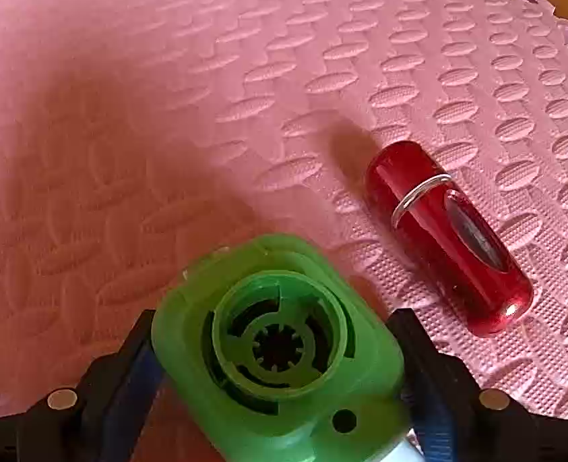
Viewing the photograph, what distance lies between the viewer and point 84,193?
0.157m

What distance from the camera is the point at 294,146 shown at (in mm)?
168

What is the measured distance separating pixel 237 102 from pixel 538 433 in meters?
0.172

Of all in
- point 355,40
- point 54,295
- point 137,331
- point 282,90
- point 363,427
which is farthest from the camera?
point 355,40

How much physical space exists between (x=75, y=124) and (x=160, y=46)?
0.234 ft

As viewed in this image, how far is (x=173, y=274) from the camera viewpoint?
0.137 metres

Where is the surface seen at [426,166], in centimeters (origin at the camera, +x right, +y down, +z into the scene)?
(4.6, -2.0, 12.9)

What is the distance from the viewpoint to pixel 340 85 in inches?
7.49

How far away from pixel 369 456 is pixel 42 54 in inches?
11.01

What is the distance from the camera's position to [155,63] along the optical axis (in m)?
0.205

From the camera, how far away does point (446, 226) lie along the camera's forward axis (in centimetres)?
11.8

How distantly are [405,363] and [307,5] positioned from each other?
0.229 meters

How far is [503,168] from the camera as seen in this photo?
161 mm

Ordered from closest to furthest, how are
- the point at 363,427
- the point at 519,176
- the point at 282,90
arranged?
the point at 363,427
the point at 519,176
the point at 282,90

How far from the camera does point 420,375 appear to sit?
0.085 metres

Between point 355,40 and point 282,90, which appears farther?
point 355,40

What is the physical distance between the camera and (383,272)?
0.137m

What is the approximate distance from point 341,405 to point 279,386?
14 millimetres

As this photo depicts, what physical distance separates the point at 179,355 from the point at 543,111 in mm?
207

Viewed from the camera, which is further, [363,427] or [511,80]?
[511,80]

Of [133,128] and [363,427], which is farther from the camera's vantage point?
[133,128]

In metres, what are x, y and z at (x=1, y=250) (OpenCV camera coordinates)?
(-0.115, 0.010, 0.141)

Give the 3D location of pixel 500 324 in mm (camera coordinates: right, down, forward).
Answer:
(63, 28, 108)
